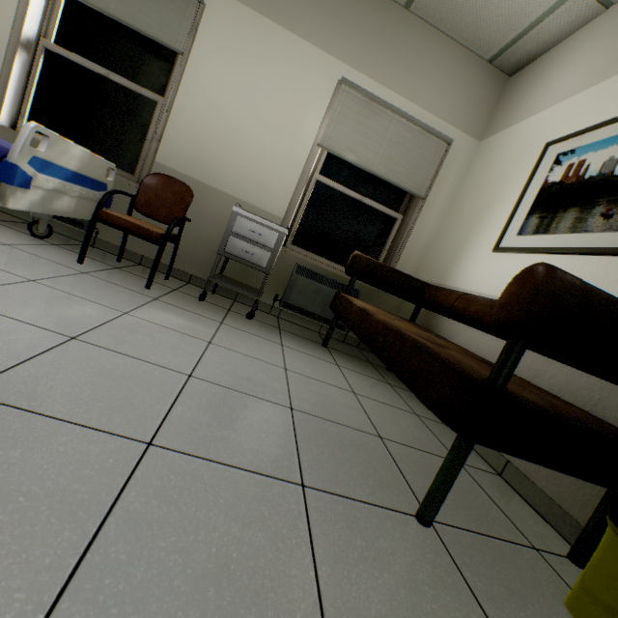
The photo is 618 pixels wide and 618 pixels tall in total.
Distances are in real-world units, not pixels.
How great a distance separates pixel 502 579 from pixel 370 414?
0.92m

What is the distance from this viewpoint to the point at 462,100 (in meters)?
3.25

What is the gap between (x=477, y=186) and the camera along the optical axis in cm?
307

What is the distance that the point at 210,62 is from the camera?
289 centimetres

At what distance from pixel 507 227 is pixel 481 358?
1152mm

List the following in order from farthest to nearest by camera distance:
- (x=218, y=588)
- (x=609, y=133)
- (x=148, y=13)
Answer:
1. (x=148, y=13)
2. (x=609, y=133)
3. (x=218, y=588)

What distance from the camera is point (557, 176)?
7.13 feet

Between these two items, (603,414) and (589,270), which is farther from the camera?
(589,270)

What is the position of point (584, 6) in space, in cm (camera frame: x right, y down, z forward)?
(211, -231, 236)

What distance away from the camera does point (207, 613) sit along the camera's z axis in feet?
1.91

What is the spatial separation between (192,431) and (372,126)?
3260mm

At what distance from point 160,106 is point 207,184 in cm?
84

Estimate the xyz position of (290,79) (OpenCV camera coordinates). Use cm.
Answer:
(-18, -223, 300)

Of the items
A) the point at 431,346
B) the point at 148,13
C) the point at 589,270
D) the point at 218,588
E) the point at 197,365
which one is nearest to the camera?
the point at 218,588

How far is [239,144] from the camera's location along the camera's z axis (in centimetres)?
306

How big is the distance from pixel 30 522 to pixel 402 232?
3.52 meters

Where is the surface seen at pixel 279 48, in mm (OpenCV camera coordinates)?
(-280, -2476, 2939)

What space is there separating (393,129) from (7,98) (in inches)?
140

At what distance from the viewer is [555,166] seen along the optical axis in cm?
222

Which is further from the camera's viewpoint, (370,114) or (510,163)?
(370,114)

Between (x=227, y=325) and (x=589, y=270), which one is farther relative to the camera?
(x=227, y=325)

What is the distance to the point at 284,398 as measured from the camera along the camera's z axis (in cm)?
158

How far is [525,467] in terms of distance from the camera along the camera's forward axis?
1.66 metres
